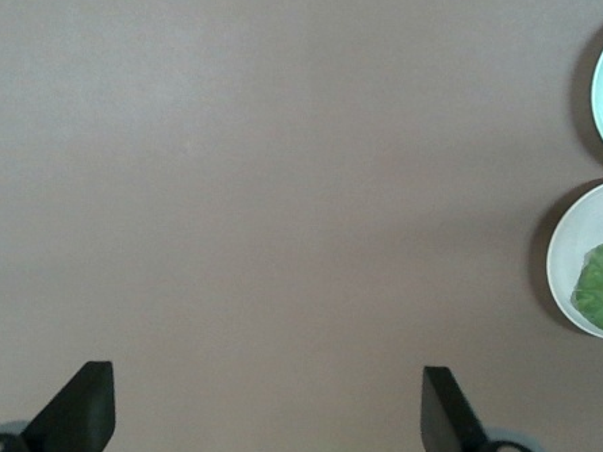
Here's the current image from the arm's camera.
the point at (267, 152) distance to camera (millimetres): 609
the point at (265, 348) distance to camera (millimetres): 668
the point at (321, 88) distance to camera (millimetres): 591
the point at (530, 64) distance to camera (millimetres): 578
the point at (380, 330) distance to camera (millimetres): 658
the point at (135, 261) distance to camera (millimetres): 646
